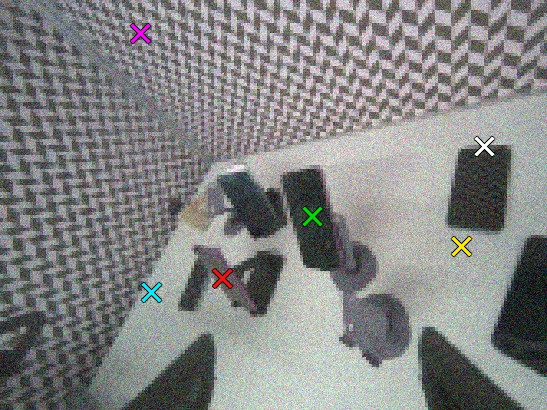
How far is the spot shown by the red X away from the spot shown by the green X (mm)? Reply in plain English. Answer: They're about 200 mm apart.
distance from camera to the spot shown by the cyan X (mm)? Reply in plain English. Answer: About 695 mm from the camera.
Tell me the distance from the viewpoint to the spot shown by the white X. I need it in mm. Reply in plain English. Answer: Its depth is about 347 mm.
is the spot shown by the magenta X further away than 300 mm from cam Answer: Yes.
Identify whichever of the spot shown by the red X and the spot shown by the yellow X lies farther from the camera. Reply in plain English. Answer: Looks like the spot shown by the red X.
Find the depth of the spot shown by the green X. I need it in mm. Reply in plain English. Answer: Its depth is about 325 mm.
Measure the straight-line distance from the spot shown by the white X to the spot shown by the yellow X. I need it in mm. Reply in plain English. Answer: Straight line: 180 mm.
